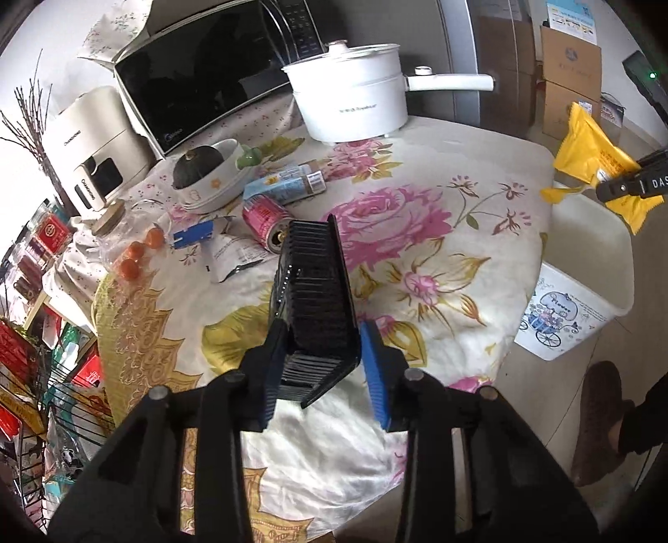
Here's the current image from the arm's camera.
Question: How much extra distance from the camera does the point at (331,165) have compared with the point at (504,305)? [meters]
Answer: approx. 0.234 m

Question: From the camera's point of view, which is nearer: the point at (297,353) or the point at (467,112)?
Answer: the point at (297,353)

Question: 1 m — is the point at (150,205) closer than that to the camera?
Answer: yes

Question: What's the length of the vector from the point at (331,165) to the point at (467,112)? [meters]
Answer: approx. 0.400 m

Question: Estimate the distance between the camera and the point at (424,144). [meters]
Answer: approx. 0.390 m

